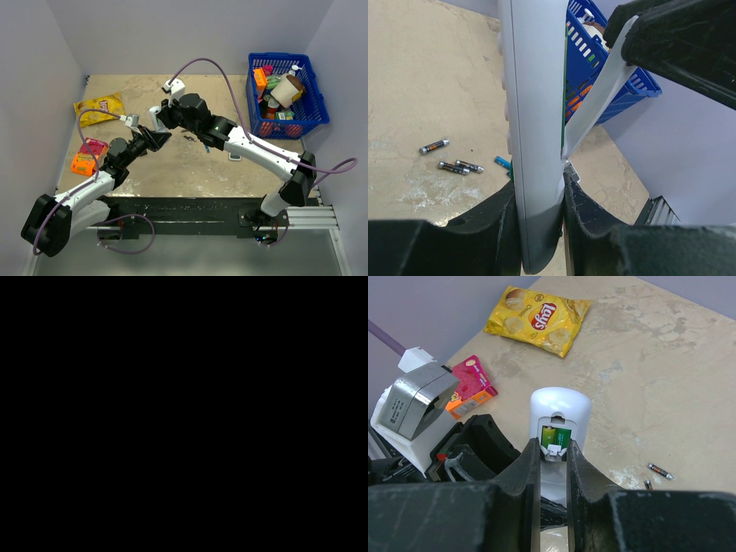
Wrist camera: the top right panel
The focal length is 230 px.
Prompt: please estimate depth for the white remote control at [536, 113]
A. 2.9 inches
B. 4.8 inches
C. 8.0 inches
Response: A. 2.9 inches

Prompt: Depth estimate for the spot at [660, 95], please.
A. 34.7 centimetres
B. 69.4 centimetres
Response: B. 69.4 centimetres

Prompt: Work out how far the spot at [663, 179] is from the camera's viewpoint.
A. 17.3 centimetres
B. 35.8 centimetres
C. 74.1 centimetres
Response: C. 74.1 centimetres

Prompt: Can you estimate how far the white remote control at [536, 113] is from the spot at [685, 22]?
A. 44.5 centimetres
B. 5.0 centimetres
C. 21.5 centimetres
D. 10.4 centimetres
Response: B. 5.0 centimetres

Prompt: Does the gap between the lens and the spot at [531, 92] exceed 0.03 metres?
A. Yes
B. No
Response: A. Yes

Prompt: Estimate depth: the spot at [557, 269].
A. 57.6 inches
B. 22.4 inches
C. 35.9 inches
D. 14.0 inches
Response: D. 14.0 inches

